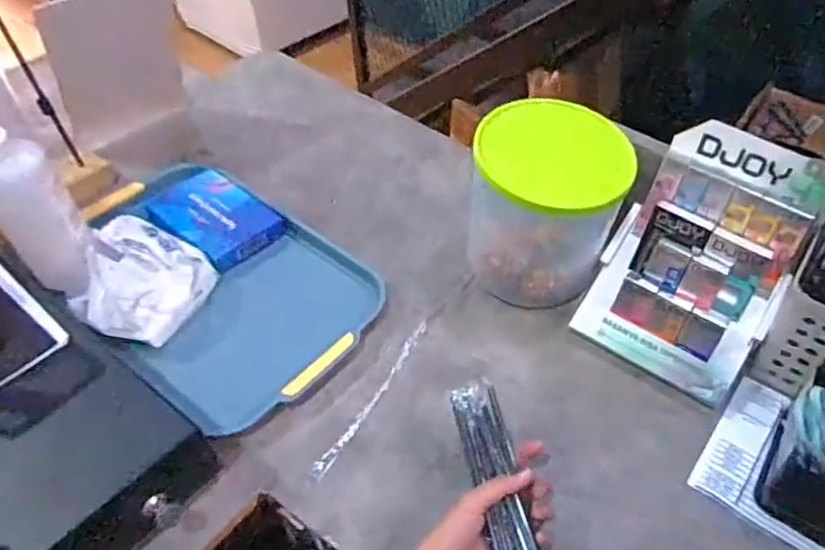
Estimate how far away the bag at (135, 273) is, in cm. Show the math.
Edge pixels: (86, 231), (211, 293)
Physical size ≈ 14.0 cm
Size in the image = √((211 − 86)² + (293 − 231)²) = 140 px
Focal length ≈ 640 px
Distance = focal length × physical size / size in the image = 640 × 14.0 / 140 = 64.0 cm
